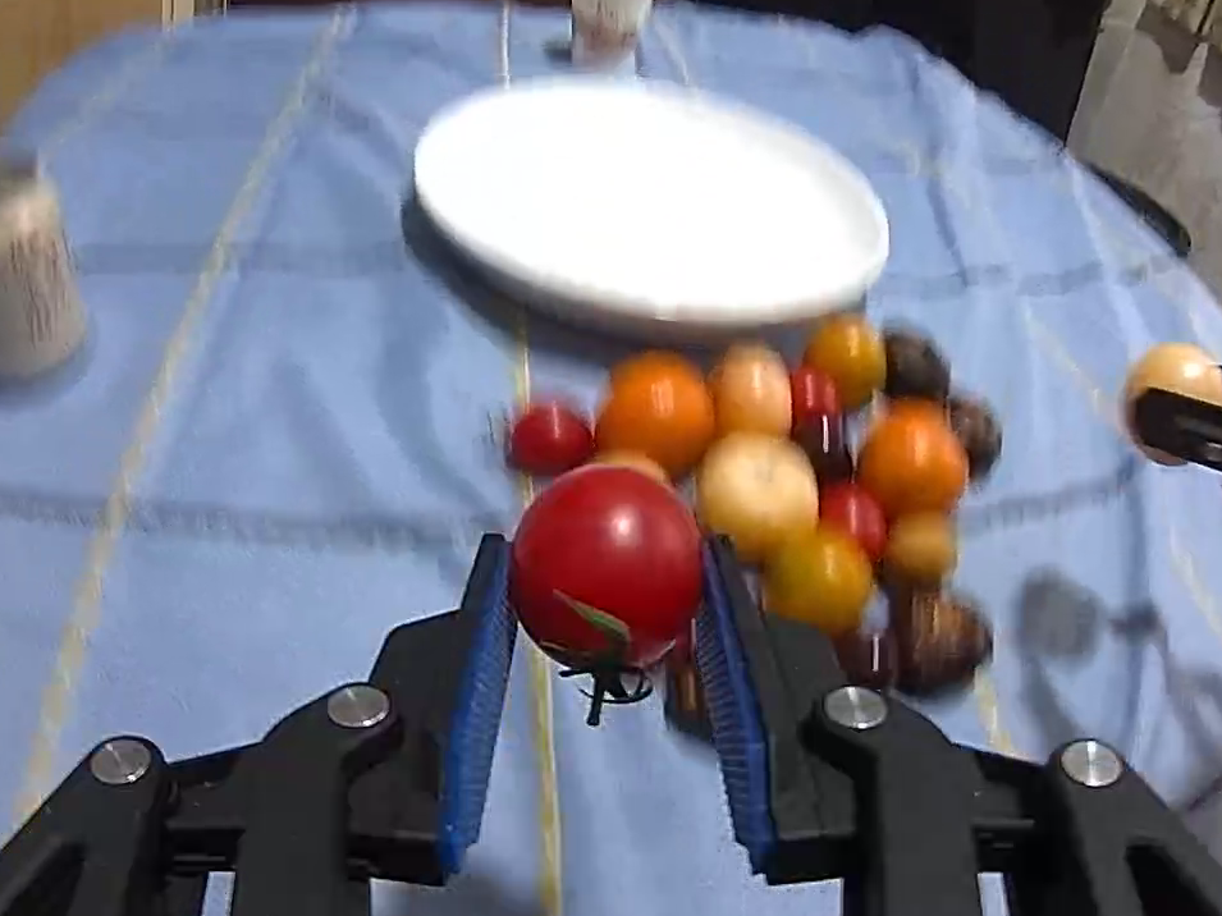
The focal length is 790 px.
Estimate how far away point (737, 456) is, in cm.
26.7
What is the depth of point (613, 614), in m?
0.101
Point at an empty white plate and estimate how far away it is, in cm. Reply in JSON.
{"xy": [654, 206], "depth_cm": 44.1}
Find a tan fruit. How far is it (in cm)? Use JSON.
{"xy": [1172, 381], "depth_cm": 19.4}
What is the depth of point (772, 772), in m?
0.068
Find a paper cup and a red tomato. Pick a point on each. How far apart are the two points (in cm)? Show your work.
Paper cup: at (612, 8), depth ≈ 57.6 cm
Red tomato: at (605, 567), depth ≈ 10.3 cm
Offset across the image ≈ 30.9 cm
Depth offset = 57.6 − 10.3 = 47.3 cm
Total distance = √(offset across the image² + depth offset²) = √(30.9² + 47.3²) = 56.5 cm
